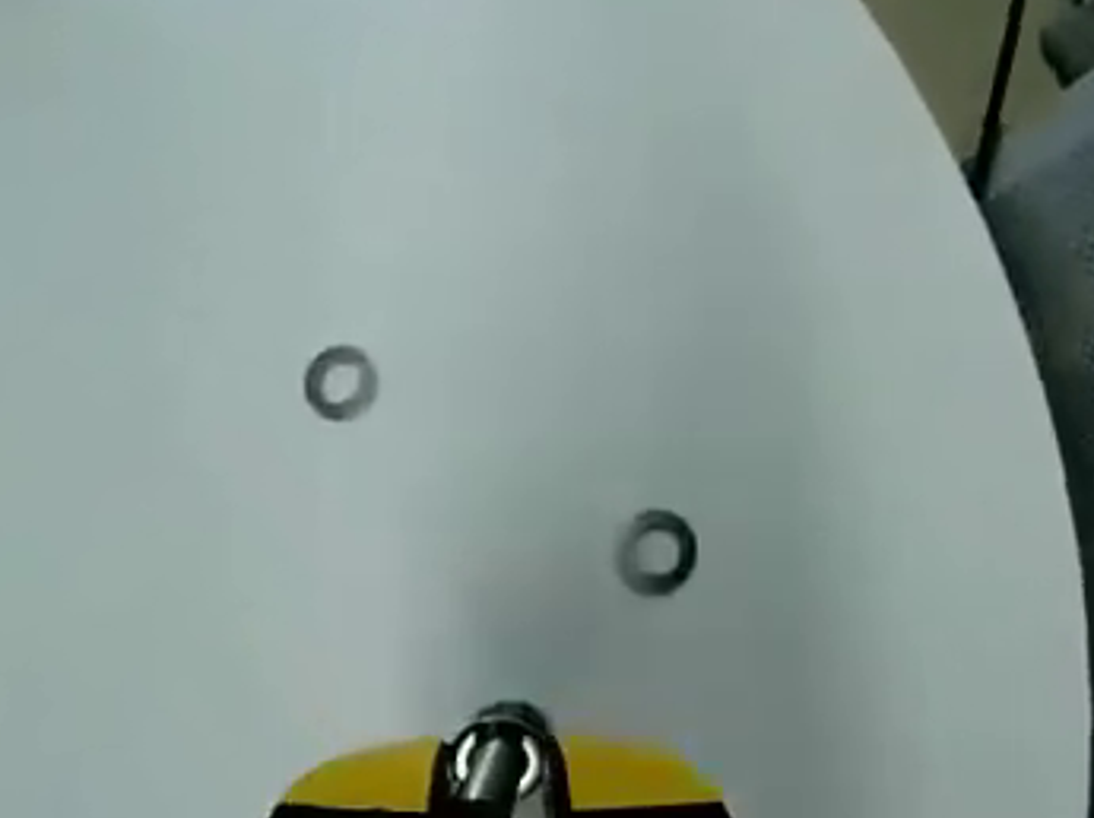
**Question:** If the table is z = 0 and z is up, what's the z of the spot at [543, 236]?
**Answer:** 0.0cm

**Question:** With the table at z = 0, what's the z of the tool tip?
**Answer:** 2.6cm

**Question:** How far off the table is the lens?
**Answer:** 15.6cm

